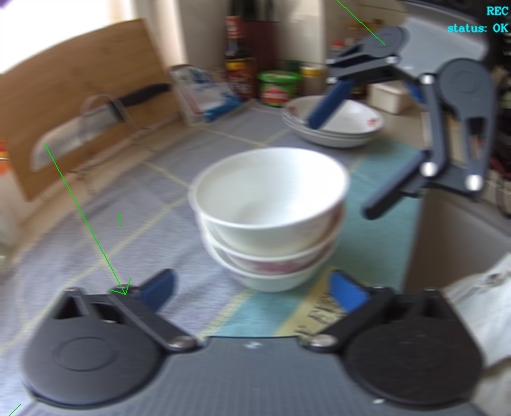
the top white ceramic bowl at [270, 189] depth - 20.8 centimetres
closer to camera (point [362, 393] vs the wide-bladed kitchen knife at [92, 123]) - point [362, 393]
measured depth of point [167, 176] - 33.8 centimetres
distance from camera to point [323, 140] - 34.7 centimetres
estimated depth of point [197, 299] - 19.3 centimetres
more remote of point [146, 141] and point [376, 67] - point [146, 141]
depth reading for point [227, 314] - 18.1 centimetres
